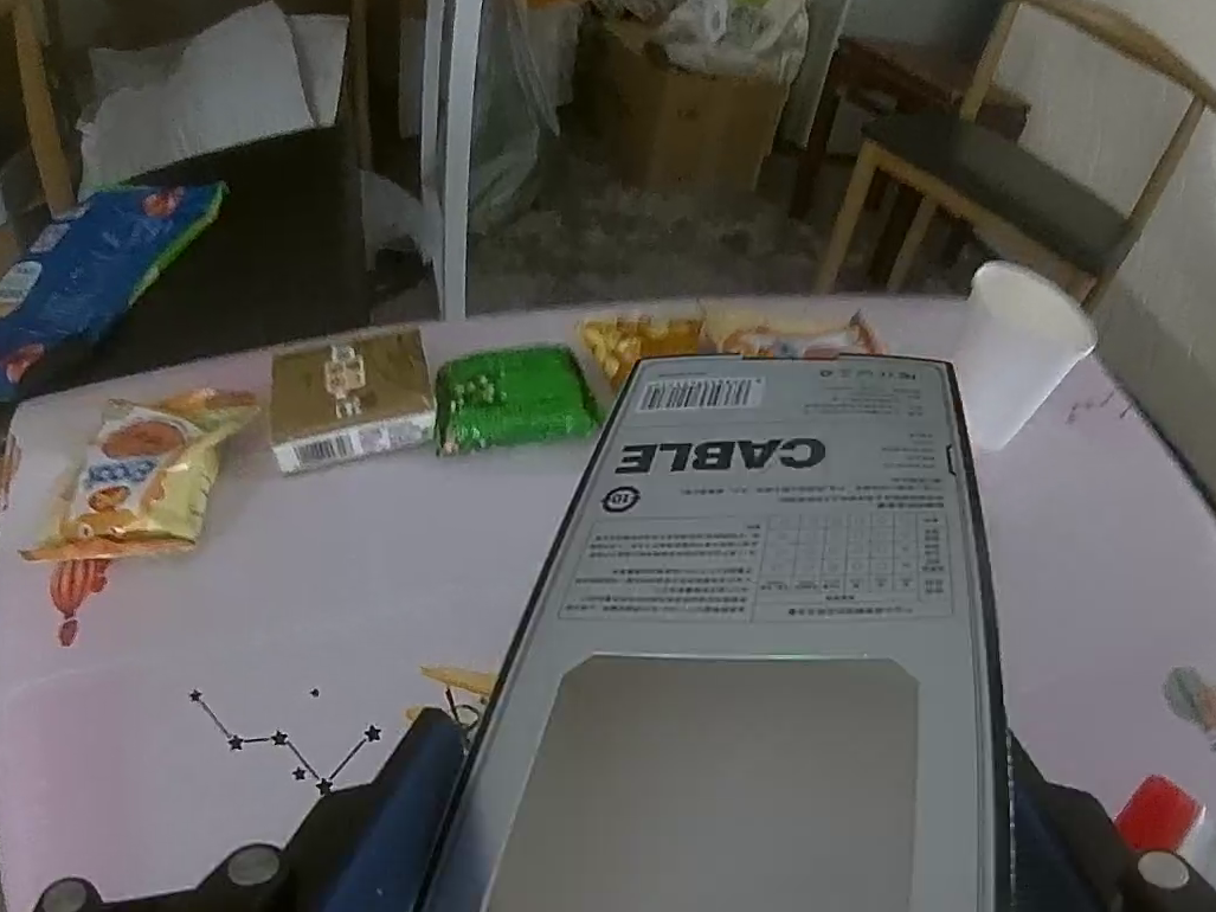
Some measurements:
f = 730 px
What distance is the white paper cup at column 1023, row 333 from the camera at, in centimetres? Looks like 33.0 centimetres.
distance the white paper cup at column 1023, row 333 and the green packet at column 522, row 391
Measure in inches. Roughly 9.6 inches in a straight line.
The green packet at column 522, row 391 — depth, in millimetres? About 311 millimetres.
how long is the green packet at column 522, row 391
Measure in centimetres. Approximately 6.7 centimetres.
